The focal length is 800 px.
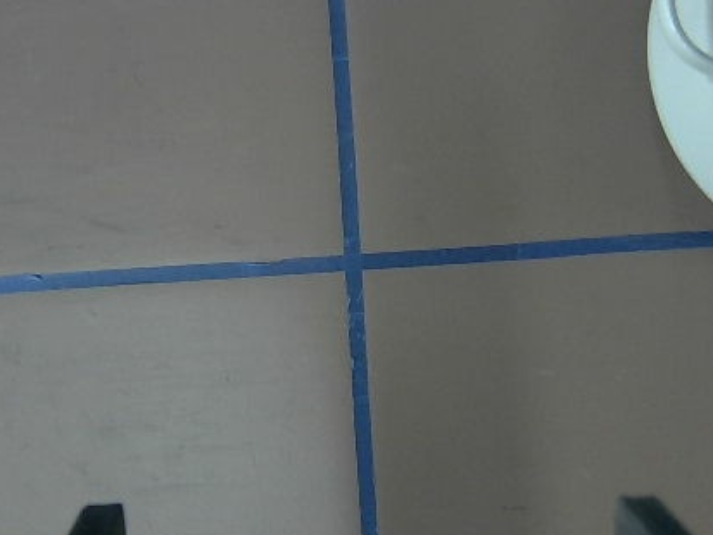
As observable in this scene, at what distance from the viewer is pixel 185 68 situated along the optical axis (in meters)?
0.462

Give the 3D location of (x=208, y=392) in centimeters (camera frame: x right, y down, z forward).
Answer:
(-8.8, 7.4, 47.3)

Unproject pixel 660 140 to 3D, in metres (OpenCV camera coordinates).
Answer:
(0.177, -0.074, 0.476)

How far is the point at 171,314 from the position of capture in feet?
1.541

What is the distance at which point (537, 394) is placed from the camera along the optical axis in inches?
18.94

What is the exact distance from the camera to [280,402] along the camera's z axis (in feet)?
1.559

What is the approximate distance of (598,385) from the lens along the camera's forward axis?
482 millimetres

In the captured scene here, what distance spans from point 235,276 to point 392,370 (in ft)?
0.354

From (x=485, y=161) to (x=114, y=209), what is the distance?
221 millimetres

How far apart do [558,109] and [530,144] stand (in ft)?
0.085

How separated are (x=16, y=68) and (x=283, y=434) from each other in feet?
0.883

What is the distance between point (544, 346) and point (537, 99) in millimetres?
145

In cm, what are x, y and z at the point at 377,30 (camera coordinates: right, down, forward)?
(1.2, -14.0, 46.5)

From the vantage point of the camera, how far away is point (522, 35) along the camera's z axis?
0.469m

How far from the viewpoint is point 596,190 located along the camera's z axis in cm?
47.6

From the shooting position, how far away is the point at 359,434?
478 mm

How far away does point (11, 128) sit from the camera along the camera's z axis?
0.459 meters

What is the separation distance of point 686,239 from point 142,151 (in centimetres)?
32.3
